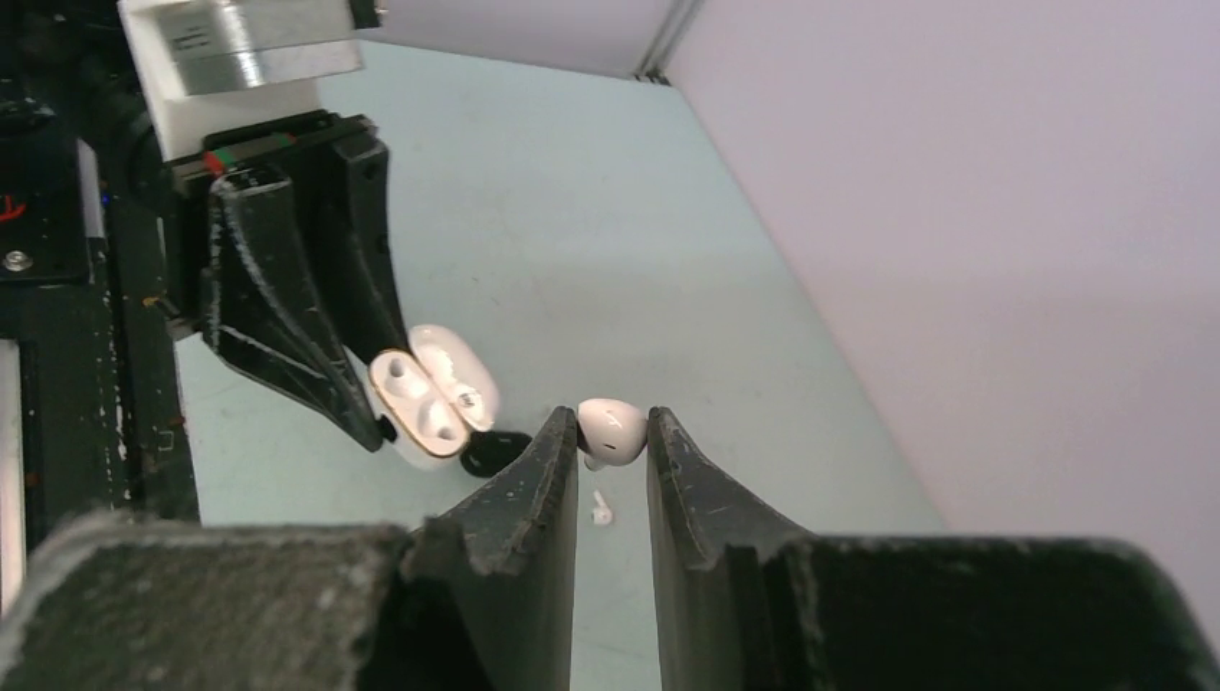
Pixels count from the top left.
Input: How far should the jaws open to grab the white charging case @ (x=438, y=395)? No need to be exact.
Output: 4 cm
